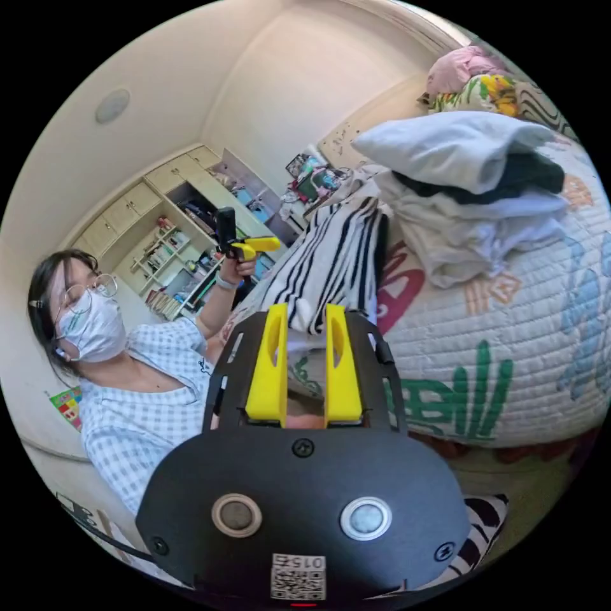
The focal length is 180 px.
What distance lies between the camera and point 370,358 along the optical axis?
0.077 m

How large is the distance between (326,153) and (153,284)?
9.401ft

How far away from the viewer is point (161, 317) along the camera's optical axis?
72.39 inches

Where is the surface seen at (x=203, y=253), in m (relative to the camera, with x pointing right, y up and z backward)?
(-1.525, 0.840, -2.379)

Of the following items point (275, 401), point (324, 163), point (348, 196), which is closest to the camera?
point (275, 401)

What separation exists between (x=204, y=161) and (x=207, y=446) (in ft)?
11.390

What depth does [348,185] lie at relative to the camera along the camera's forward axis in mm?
841

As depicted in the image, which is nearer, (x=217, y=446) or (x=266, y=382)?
(x=217, y=446)

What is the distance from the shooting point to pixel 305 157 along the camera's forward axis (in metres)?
1.712

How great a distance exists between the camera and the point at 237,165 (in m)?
2.208

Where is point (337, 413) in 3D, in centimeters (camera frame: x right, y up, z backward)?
(1.2, -3.8, -5.9)

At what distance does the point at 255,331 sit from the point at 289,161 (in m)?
2.744

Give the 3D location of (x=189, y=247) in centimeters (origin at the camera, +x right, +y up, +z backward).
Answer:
(-179.5, 95.8, -236.5)

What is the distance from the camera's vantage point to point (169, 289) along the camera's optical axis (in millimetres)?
2098

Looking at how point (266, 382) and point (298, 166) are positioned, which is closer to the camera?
point (266, 382)

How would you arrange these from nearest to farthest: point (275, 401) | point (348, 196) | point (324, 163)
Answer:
1. point (275, 401)
2. point (348, 196)
3. point (324, 163)

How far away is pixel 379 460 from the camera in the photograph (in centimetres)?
3.9

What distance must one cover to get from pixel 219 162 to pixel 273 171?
1034mm

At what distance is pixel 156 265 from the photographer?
6.559 ft

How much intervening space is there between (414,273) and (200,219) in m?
2.699

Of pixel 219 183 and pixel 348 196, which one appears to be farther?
pixel 219 183

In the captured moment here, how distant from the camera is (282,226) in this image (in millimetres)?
2879

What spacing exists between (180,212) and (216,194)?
60.1 cm
